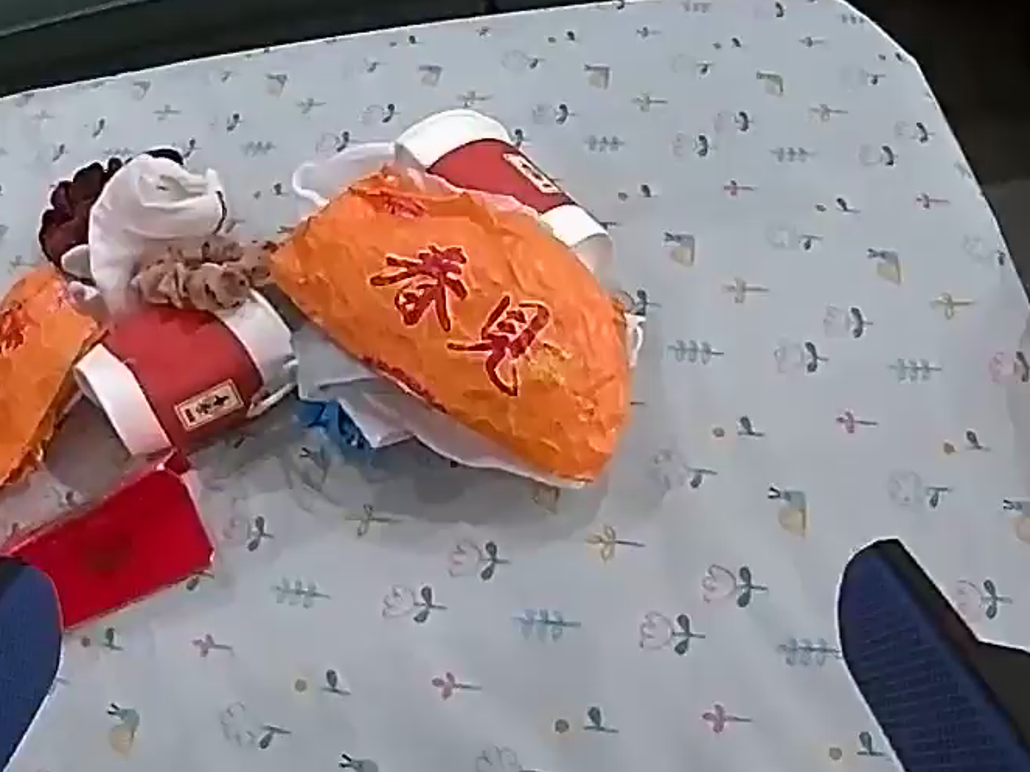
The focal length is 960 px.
gripper aperture needed for the big orange wrapper at (451, 292)?
8.2 centimetres wide.

What's the end-to-end length of the big orange wrapper at (451, 292)?
It's 14.0 centimetres long.

How much distance separates the camera from the red packet at (140, 538)?
It's 38.1 centimetres away.

